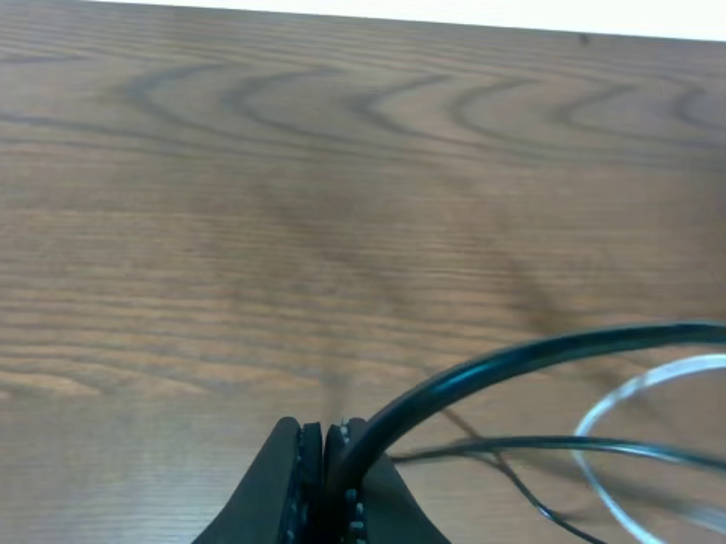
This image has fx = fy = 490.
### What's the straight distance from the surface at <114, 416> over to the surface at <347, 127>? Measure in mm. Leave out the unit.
303

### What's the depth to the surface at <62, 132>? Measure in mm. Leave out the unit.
388

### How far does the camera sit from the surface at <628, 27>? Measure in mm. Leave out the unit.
529

